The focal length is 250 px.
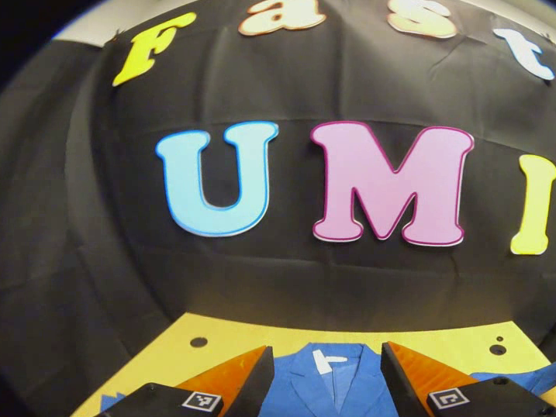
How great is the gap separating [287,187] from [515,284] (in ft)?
2.451

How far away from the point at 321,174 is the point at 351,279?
304 mm

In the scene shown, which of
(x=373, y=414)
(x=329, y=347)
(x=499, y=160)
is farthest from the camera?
(x=329, y=347)

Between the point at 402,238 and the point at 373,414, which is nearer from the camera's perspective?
the point at 373,414

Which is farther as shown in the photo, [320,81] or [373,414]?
[320,81]

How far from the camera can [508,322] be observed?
0.472 m

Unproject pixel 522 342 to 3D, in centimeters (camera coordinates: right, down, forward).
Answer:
(72.2, 43.9, 35.2)

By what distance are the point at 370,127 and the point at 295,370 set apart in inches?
26.50

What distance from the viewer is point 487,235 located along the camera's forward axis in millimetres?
456

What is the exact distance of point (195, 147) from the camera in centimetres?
60.8

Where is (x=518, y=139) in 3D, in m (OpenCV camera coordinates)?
(0.585, -0.239, 0.384)

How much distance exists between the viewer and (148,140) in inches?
25.16

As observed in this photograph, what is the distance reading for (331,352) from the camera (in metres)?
0.549

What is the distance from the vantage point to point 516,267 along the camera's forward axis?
0.441 m

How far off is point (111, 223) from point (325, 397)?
0.904 meters

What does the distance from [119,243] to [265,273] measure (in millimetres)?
597

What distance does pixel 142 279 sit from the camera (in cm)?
76.6

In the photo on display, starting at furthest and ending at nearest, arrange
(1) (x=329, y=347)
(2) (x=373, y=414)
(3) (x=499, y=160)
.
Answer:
1. (1) (x=329, y=347)
2. (3) (x=499, y=160)
3. (2) (x=373, y=414)

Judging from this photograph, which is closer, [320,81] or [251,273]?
[320,81]

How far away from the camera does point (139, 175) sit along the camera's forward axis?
2.202 feet

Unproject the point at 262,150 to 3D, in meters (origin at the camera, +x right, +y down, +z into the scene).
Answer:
(-0.040, -0.155, 0.573)

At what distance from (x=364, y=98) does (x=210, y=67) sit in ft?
1.380

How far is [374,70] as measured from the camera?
44.7 centimetres
